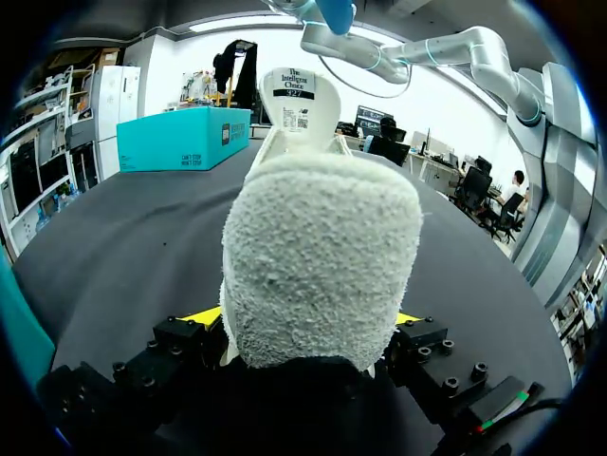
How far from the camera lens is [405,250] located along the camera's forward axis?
0.172ft

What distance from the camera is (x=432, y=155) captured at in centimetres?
262.2

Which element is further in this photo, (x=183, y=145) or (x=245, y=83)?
(x=245, y=83)

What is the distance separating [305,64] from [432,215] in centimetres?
313.8

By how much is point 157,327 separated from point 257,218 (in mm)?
64

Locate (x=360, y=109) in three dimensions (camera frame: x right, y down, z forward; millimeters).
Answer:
(899, -1873, 2545)

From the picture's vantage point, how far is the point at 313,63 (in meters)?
2.222

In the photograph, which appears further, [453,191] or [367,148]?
[453,191]

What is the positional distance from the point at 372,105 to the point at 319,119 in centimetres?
327.0

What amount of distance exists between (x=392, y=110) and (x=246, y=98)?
2284mm

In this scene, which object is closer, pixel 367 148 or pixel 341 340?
pixel 341 340

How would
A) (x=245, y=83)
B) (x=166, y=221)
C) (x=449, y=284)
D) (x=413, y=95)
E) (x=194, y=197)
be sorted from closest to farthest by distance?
(x=449, y=284)
(x=166, y=221)
(x=194, y=197)
(x=245, y=83)
(x=413, y=95)

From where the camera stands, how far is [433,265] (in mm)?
208

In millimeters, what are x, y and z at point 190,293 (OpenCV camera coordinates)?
(-87, 47, 134)

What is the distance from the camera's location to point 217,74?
1.558 meters

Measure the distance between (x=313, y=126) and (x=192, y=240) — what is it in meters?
0.161

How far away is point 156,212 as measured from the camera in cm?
22.1

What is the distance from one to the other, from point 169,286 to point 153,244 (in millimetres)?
68

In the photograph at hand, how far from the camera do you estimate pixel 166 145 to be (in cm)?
34.0

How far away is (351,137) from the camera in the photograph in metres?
2.376

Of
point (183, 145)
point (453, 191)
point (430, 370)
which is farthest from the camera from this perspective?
point (453, 191)

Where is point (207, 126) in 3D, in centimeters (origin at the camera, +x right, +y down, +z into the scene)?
(-19.1, -21.4, 33.2)

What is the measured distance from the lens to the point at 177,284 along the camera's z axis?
0.138 metres
